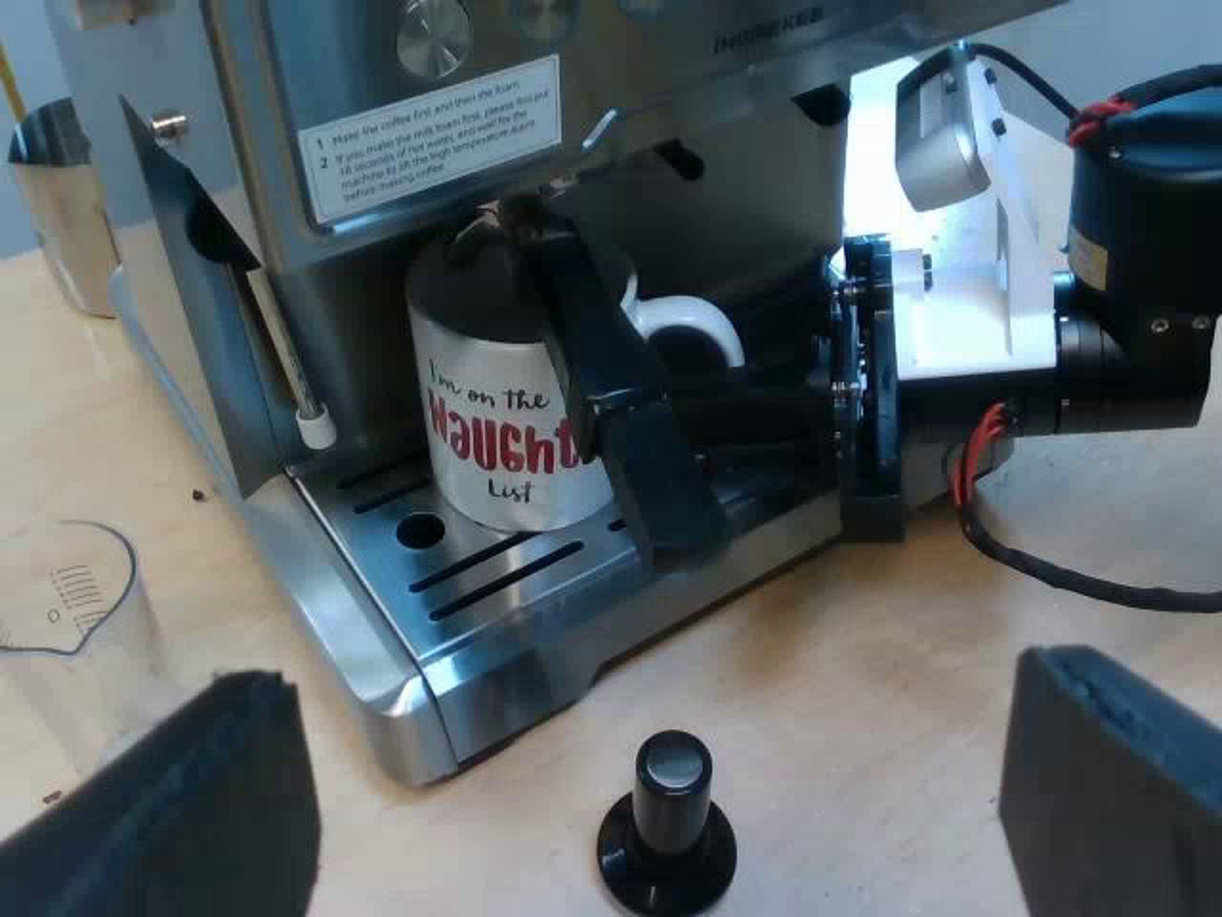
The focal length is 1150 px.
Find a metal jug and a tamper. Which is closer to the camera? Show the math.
Metal jug: at (58, 201), depth ≈ 56.7 cm
Tamper: at (669, 822), depth ≈ 37.5 cm
Comparison: 37.5 < 56.7
Closer to the camera: tamper
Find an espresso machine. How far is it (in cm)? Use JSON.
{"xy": [363, 230], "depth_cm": 28.4}
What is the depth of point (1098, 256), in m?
0.37
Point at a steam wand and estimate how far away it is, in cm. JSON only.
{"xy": [296, 363], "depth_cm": 42.0}
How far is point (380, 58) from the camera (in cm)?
25.9
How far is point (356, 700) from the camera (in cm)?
40.6
